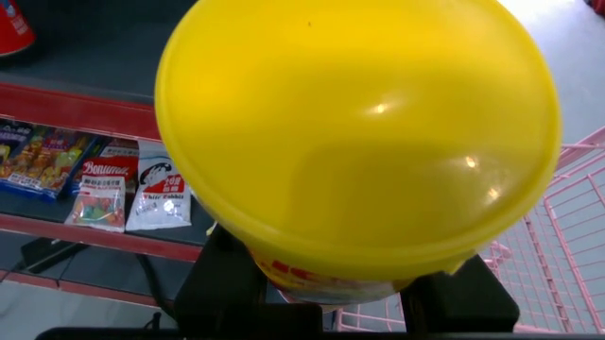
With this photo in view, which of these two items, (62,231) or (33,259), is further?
(33,259)

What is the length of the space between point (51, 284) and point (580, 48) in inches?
132.41

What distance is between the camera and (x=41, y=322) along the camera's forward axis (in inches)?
39.70

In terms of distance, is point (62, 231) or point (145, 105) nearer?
point (145, 105)

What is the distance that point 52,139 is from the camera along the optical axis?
0.76 metres

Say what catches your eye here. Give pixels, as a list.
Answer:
- pink cart (568, 274)

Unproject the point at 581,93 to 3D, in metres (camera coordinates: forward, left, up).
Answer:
(2.044, -1.842, 0.516)

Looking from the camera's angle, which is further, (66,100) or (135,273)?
(135,273)

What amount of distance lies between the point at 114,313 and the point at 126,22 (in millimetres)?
988

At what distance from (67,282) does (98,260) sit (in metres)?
0.10

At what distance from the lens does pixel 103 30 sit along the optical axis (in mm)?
387

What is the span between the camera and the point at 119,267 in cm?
103.3

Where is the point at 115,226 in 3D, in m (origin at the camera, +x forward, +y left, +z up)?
(0.680, 0.403, -0.120)

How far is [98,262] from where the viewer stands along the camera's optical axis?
3.404ft

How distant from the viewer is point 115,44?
1.217ft

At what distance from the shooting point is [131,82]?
0.33 meters

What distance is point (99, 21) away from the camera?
0.40 m

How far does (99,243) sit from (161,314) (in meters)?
0.44
